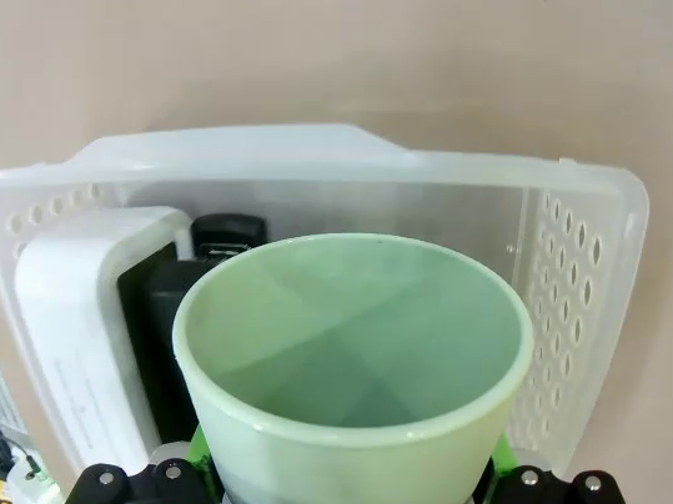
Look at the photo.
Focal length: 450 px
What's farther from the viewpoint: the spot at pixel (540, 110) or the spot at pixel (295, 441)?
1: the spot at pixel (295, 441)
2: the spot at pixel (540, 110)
2
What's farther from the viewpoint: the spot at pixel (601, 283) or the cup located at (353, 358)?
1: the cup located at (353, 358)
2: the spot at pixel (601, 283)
1
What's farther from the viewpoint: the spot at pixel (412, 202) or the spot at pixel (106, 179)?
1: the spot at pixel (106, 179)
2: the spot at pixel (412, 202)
2
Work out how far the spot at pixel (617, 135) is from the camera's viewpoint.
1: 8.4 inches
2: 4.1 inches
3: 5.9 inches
3
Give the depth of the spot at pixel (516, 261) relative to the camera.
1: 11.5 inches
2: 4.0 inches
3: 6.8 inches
3
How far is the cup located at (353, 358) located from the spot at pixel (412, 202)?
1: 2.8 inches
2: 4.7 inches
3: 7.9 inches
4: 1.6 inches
1
